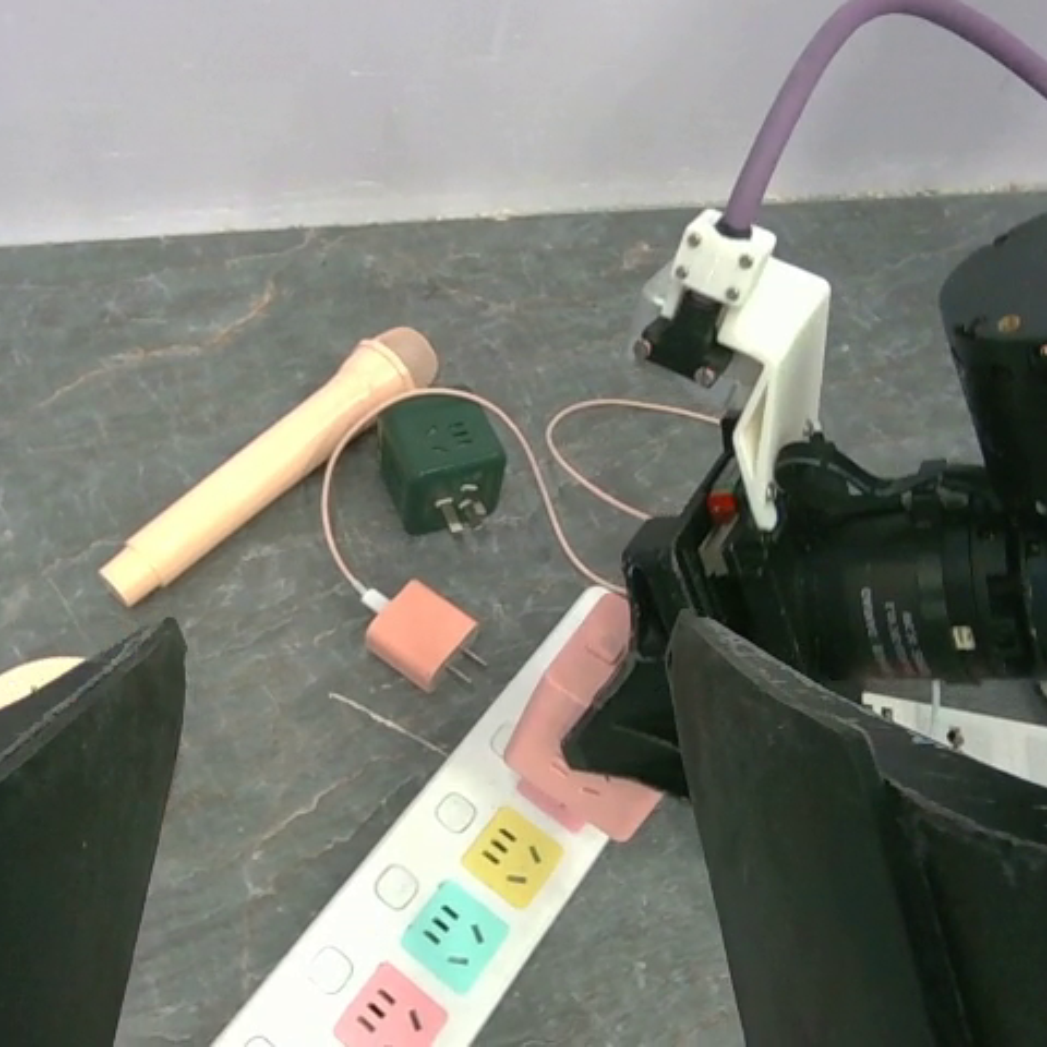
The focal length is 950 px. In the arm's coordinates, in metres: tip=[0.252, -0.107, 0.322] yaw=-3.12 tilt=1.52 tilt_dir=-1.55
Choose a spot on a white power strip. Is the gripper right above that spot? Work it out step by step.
White power strip: at (404, 960)
Going straight down, the gripper lands at: (384, 997)
Gap right in the image: about 0.007 m
Gap up in the image: about 0.014 m
Image right, in the arm's axes = (cos(yaw), sin(yaw)) = (cos(-3.12), sin(-3.12)) = (-1.000, -0.022)
Image up, in the arm's axes = (-sin(yaw), cos(yaw)) = (0.022, -1.000)
Move = gap right * image right + gap up * image up = 0.007 * (-1.000, -0.022) + 0.014 * (0.022, -1.000) = (-0.007, -0.014) m
New position = tip + move = (0.252, -0.107) + (-0.007, -0.014) = (0.245, -0.121) m
Length of the move = sqrt((-0.007)^2 + (-0.014)^2) = 0.016 m
Lined up (within 0.02 m)? 0.016 < 0.02, so yes
